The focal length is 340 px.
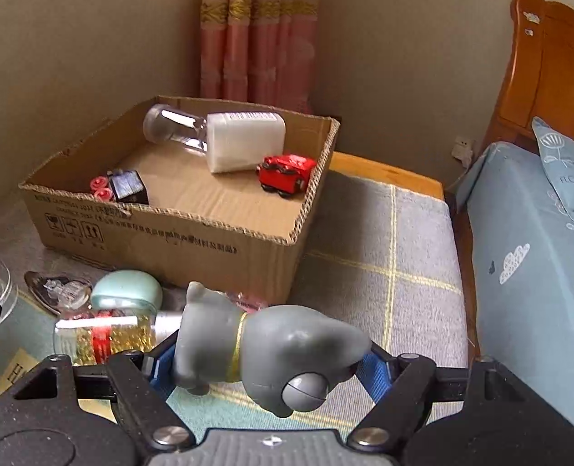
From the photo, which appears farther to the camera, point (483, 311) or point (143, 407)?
point (483, 311)

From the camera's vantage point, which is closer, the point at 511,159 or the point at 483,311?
the point at 483,311

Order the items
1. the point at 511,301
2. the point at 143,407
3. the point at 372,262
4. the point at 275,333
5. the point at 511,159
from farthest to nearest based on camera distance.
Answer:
the point at 511,159
the point at 511,301
the point at 372,262
the point at 275,333
the point at 143,407

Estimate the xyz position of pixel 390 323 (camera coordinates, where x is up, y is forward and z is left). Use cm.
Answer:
(-7.3, 26.0, -8.5)

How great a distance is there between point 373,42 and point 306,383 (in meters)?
1.347

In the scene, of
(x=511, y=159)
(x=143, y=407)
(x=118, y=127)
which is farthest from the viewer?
(x=511, y=159)

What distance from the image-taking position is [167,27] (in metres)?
0.589

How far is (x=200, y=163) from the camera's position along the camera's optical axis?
1.285 feet

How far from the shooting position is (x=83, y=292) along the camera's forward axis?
0.239 meters

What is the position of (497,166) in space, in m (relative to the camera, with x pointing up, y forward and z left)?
(0.229, 0.938, -0.687)

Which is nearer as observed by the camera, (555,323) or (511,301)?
(555,323)

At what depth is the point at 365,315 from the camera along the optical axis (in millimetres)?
265

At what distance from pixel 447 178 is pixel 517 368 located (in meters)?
1.017

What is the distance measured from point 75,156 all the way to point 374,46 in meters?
1.205

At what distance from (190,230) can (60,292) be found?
0.137m

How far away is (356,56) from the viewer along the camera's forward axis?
1.192 meters

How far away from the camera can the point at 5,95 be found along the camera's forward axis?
29.7 centimetres

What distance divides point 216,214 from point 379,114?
3.896 feet

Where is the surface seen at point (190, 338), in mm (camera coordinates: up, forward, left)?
(-34, 104, 32)

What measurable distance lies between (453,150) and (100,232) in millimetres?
1399

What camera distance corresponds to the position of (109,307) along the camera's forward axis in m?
0.223

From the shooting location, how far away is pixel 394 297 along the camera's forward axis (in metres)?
0.284

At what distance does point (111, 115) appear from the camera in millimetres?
532
